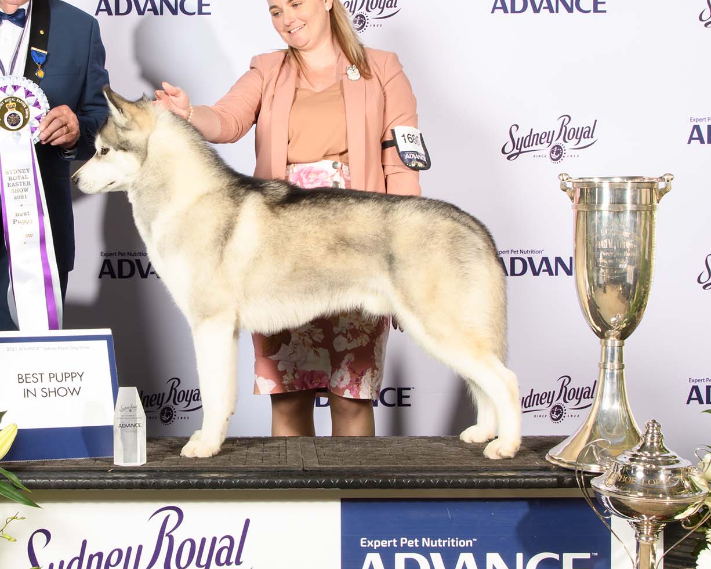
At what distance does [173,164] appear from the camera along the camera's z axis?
3.34 m

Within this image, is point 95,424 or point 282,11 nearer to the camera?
point 95,424

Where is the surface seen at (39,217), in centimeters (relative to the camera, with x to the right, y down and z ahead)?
(-125, -26, 374)

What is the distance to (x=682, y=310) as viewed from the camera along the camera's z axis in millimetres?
5283

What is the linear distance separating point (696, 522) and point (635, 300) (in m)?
0.71

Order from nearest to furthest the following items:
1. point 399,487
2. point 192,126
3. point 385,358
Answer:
1. point 399,487
2. point 192,126
3. point 385,358

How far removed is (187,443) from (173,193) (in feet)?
2.82

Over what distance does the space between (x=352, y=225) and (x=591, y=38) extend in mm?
2517

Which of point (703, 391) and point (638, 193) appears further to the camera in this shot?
point (703, 391)

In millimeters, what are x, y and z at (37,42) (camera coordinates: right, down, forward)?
(-1353, -1031, 4011)

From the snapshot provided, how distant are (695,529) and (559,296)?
8.30 ft

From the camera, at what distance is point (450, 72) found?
5.15m

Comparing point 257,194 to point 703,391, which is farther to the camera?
point 703,391

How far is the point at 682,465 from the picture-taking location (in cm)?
270

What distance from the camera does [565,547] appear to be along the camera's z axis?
302 centimetres

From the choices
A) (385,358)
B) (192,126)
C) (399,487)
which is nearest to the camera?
(399,487)

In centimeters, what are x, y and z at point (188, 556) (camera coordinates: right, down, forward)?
(-51, 83, 294)

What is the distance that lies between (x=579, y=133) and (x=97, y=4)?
263cm

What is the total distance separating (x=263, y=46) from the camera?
507 centimetres

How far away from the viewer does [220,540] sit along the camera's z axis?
2.95 meters

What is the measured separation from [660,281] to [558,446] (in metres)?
2.36

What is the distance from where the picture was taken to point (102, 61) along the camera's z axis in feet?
13.9

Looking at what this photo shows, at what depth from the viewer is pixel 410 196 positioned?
3.32 meters
